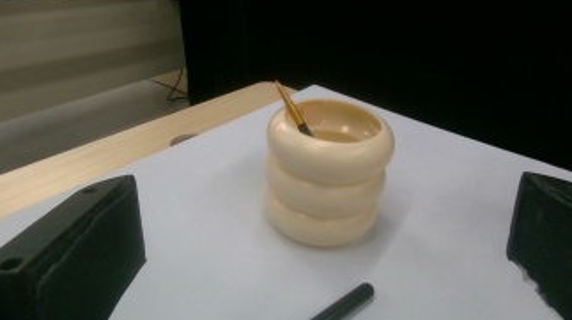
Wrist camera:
**The cream ribbed holder at column 324, row 167 — how wide is it in reality? Roughly is fine.**
9 cm

**Find the depth of the cream ribbed holder at column 324, row 167. Roughly is fine.**
28 cm

